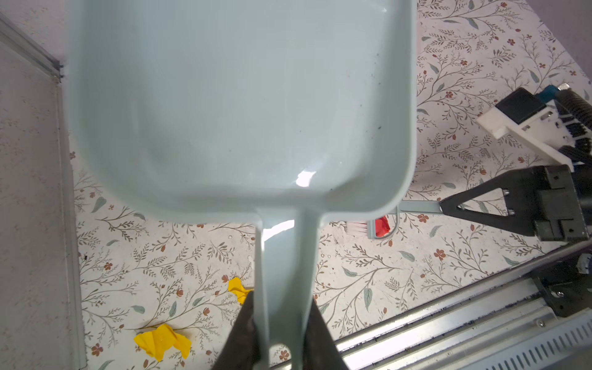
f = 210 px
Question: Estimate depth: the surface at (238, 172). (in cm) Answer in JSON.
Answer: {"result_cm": 8.7}

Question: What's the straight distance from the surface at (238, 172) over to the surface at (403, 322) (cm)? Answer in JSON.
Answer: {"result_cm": 40.9}

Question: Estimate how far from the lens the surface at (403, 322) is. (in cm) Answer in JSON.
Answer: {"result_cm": 34.6}

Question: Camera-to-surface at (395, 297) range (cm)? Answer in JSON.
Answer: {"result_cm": 35.5}

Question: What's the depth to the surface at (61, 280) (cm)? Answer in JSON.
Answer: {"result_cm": 38.7}

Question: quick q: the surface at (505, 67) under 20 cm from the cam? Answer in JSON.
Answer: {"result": false}

